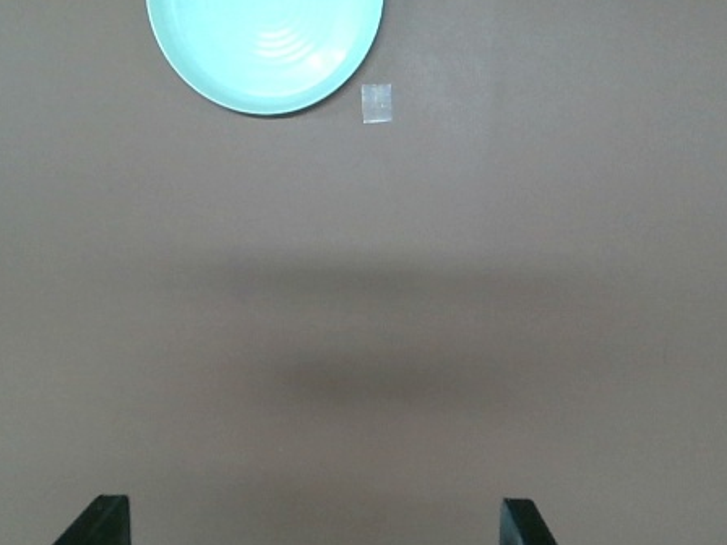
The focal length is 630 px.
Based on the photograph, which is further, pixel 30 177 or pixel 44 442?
pixel 44 442

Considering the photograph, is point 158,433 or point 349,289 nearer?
point 349,289

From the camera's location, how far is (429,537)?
574mm

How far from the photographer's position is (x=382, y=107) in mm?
505

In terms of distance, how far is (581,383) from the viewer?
1.768 feet

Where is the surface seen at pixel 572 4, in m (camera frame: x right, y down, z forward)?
(0.161, -0.207, 0.483)

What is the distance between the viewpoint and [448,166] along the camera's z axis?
511 millimetres

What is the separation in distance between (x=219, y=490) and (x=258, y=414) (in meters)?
0.086

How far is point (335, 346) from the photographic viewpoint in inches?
21.43

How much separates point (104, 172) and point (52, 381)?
19.8 centimetres

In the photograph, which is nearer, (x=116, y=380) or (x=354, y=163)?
(x=354, y=163)

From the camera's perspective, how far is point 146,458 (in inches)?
22.61

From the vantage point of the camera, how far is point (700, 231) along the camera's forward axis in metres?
0.510

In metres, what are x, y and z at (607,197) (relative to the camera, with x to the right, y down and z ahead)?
(0.197, -0.061, 0.509)

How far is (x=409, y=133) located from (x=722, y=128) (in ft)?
0.808

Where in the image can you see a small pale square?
(382, 104)

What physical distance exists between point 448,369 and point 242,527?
245 mm

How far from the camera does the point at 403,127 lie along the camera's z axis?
50.7 cm
